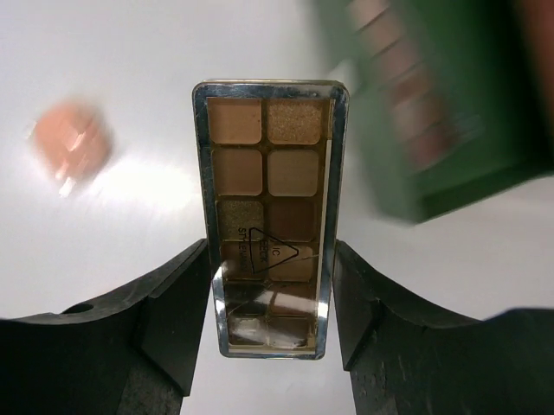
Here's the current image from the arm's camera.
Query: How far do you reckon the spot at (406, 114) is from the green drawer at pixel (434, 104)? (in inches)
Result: About 1.0 in.
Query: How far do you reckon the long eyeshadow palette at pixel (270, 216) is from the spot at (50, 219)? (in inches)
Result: About 9.8 in.
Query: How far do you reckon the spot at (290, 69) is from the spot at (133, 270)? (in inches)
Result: About 9.2 in.
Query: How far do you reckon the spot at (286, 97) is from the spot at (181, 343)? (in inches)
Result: About 3.4 in.
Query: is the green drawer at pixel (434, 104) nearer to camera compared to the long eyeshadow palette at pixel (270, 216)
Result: No.
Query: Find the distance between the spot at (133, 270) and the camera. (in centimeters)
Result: About 29.8 cm.
